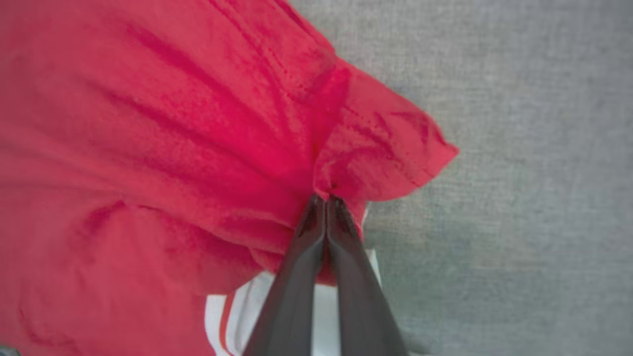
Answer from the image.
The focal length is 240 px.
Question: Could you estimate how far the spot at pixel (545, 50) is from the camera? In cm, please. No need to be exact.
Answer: It's about 8 cm away.

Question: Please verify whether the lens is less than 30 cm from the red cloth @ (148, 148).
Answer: yes

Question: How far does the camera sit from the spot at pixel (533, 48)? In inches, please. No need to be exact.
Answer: It's about 3 in away.

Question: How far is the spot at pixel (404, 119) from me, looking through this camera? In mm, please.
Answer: 87 mm, roughly.

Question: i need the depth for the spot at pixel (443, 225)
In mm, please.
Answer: 97 mm, roughly.

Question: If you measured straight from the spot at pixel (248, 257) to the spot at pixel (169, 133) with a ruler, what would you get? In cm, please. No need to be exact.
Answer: 7 cm or so.

